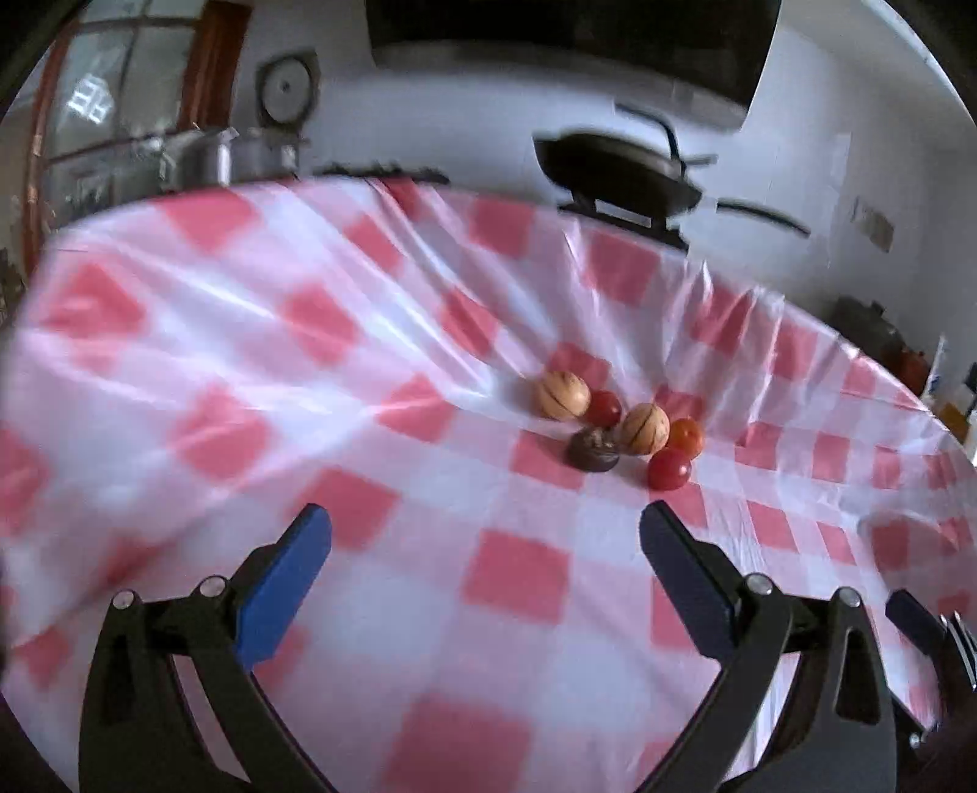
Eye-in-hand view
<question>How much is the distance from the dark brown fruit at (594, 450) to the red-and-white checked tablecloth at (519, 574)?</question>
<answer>~11.7 cm.</answer>
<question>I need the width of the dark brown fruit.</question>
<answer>~4.1 cm.</answer>
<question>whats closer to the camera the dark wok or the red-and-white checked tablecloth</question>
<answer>The red-and-white checked tablecloth.</answer>
